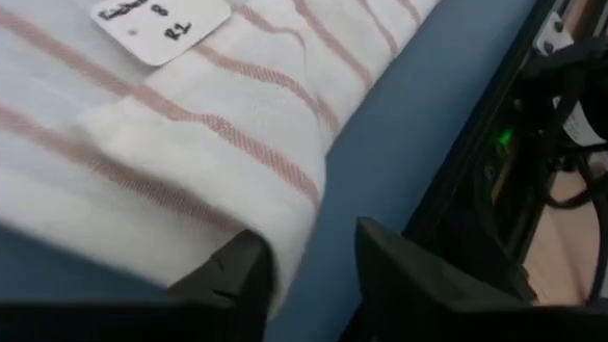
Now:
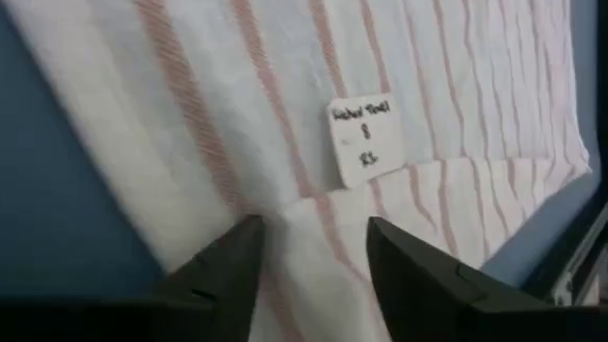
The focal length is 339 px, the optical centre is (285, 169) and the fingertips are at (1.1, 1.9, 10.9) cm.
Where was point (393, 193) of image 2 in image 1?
[230, 39]
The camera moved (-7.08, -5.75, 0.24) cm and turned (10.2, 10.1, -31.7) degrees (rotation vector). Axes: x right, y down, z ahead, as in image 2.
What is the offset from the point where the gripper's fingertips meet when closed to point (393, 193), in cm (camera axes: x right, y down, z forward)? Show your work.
Match in image 1: (230, 39)
Lens distortion: small
Without the rotation = (230, 39) rotated by (-10.2, -10.1, 31.7) degrees = (234, 75)
Parallax in x = 234 - 393 = -159 px
Pixels from centre = 234 - 285 = -51 px
Depth = (focal length * move right - pixels from centre * move ahead) / parallax = (339 * (-7.08) - (-51) * 0.24) / (-159) = (-2400.12 - (-12.24)) / (-159) = -2387.88 / (-159) = 15.0 cm
Right of the camera = (x - centre x) * depth / focal length = (393 - 285) * 15.0 / 339 = 4.8 cm
Down from the camera = (y - centre y) * depth / focal length = (193 - 169) * 15.0 / 339 = 1.1 cm
Offset = (right, down, depth) - fingertips = (4.8, 1.1, 15.0) - (1.1, 1.9, 10.9) = (3.7, -0.8, 4.1) cm
Between the fingers? no
